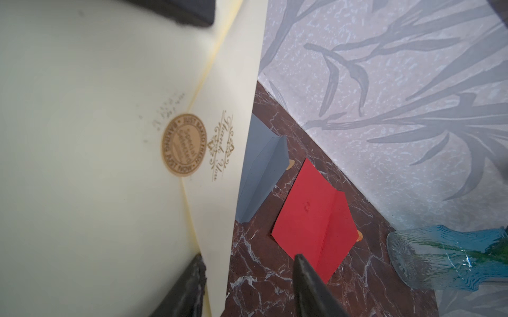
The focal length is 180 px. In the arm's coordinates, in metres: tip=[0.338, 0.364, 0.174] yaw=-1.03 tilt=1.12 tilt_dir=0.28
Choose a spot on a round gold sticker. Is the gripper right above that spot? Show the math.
Round gold sticker: pixel (182, 128)
Spot straight below the gripper: (184, 276)
Offset right in the image ≈ -0.049 m
Offset up in the image ≈ 0.037 m
Image right, in the arm's axes = (cos(yaw), sin(yaw)) = (cos(-1.03), sin(-1.03)) = (0.515, -0.857)
Image up, in the arm's axes = (-sin(yaw), cos(yaw)) = (0.857, 0.515)
Move = offset right · image right + offset up · image up = -0.049 · (0.515, -0.857) + 0.037 · (0.857, 0.515) = (0.006, 0.061) m
Target = tip + move = (0.338, 0.364) + (0.006, 0.061) = (0.344, 0.425) m
Distance to move = √(0.006² + 0.061²) = 0.061 m
Lined up (within 0.02 m)? 0.061 ≥ 0.02, so no
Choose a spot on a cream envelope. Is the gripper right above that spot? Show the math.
Cream envelope: pixel (104, 69)
Spot straight below the gripper: (184, 276)
Offset right in the image ≈ -0.073 m
Offset up in the image ≈ 0.036 m
Image right, in the arm's axes = (cos(yaw), sin(yaw)) = (cos(-1.03), sin(-1.03)) = (0.515, -0.857)
Image up, in the arm's axes = (-sin(yaw), cos(yaw)) = (0.857, 0.515)
Move = offset right · image right + offset up · image up = -0.073 · (0.515, -0.857) + 0.036 · (0.857, 0.515) = (-0.007, 0.081) m
Target = tip + move = (0.338, 0.364) + (-0.007, 0.081) = (0.331, 0.445) m
Distance to move = √((-0.007)² + 0.081²) = 0.081 m
Lined up (within 0.02 m)? 0.081 ≥ 0.02, so no
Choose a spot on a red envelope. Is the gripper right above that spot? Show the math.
Red envelope: pixel (314, 229)
Spot straight below the gripper: (184, 276)
Offset right in the image ≈ 0.246 m
Offset up in the image ≈ 0.083 m
Image right, in the arm's axes = (cos(yaw), sin(yaw)) = (cos(-1.03), sin(-1.03)) = (0.515, -0.857)
Image up, in the arm's axes = (-sin(yaw), cos(yaw)) = (0.857, 0.515)
Move = offset right · image right + offset up · image up = 0.246 · (0.515, -0.857) + 0.083 · (0.857, 0.515) = (0.198, -0.168) m
Target = tip + move = (0.338, 0.364) + (0.198, -0.168) = (0.536, 0.196) m
Distance to move = √(0.198² + (-0.168)²) = 0.260 m
Lined up (within 0.02 m)? 0.260 ≥ 0.02, so no
